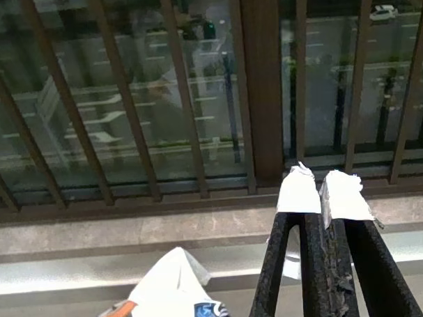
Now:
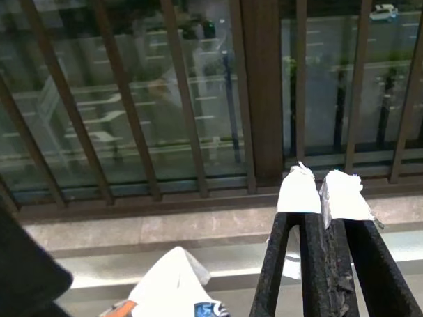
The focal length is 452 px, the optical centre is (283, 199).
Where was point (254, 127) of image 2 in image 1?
[254, 128]
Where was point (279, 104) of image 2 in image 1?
[279, 105]
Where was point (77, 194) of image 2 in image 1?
[77, 194]
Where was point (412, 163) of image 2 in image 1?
[412, 163]
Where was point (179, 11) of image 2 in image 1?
[179, 12]
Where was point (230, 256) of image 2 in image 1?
[230, 256]
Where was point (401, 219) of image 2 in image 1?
[401, 220]
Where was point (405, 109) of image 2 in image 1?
[405, 110]
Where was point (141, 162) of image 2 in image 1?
[140, 163]
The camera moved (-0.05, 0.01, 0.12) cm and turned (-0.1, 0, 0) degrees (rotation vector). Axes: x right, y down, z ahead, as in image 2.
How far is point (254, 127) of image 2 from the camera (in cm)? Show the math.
Same point in image 1: (254, 128)
Lens distortion: small
Corrected for the turn = (254, 128) rotated by (0.1, 0, 0) degrees = (254, 127)
Parallax in x = 254 - 254 = 0 px, too small to triangulate
Depth ≈ 111.6 cm
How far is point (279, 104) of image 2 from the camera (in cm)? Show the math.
Same point in image 1: (279, 105)
Lens distortion: small
Corrected for the turn = (279, 105) rotated by (0.1, 0, 0) degrees = (279, 104)
Parallax in x = 279 - 279 = 0 px, too small to triangulate
Depth ≈ 107.5 cm
